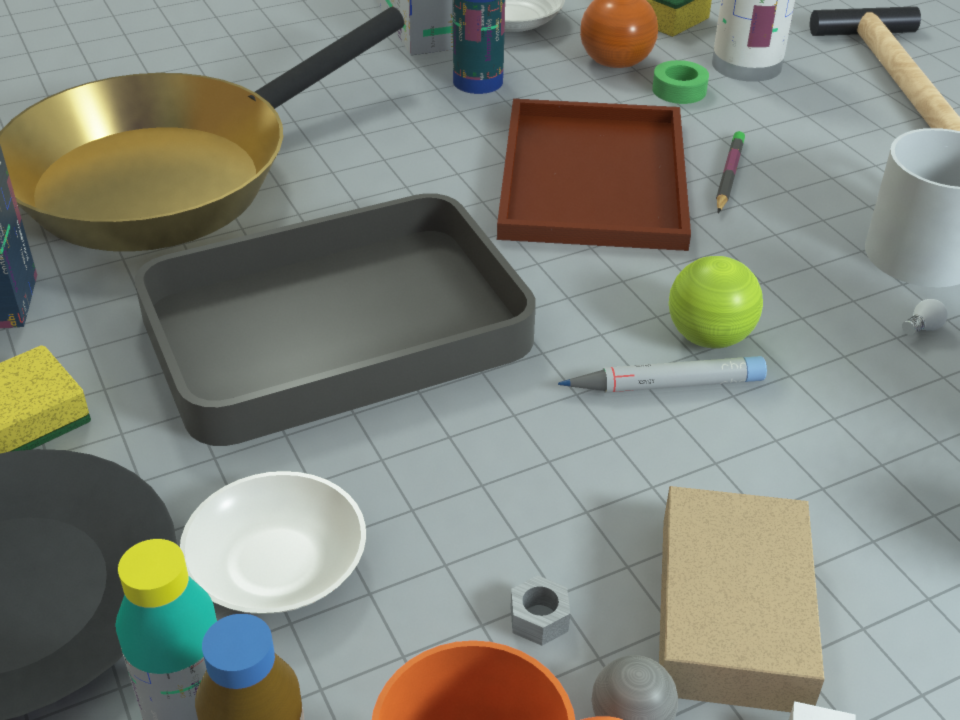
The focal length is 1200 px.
| distance from camera to the bowl at pixel (x=273, y=542) | 0.731 m |
| the spot at (x=907, y=118) / the spot at (x=153, y=396) distance | 0.745 m |
| which farther the box at pixel (x=739, y=600) vs the spot at (x=297, y=245) | the spot at (x=297, y=245) |
| the bulb at pixel (x=926, y=317) depth estimate | 0.883 m |
| the bowl at pixel (x=273, y=542) to the tray at pixel (x=595, y=176) dist | 0.476 m |
